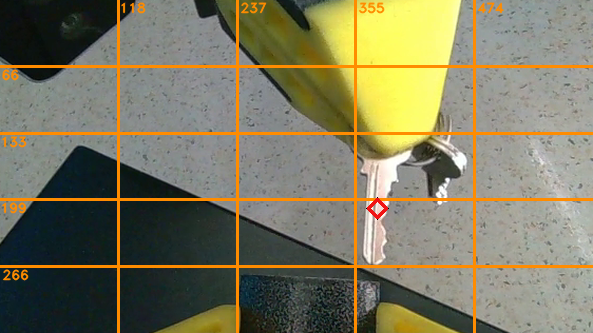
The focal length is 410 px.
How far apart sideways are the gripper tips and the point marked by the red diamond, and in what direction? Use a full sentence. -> To be in line with the point marked by the red diamond, the fingertips should slide 1.5 cm right.
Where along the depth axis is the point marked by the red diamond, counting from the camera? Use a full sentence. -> The z-distance from the camera to the point marked by the red diamond is 9.0 cm.
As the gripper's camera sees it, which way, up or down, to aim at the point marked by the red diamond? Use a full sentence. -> To line up on the point marked by the red diamond, the camera view shows the gripper should go up.
